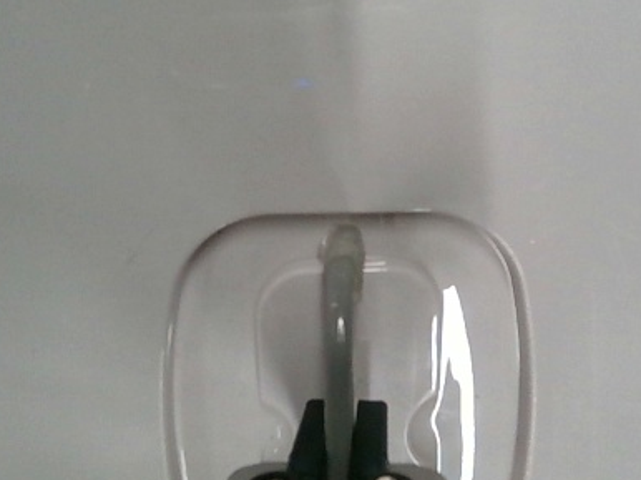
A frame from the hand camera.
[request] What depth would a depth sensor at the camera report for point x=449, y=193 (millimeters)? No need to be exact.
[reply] roughly 158 millimetres
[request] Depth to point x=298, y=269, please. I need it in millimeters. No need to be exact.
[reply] roughly 163 millimetres
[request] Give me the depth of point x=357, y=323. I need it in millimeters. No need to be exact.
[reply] roughly 165 millimetres
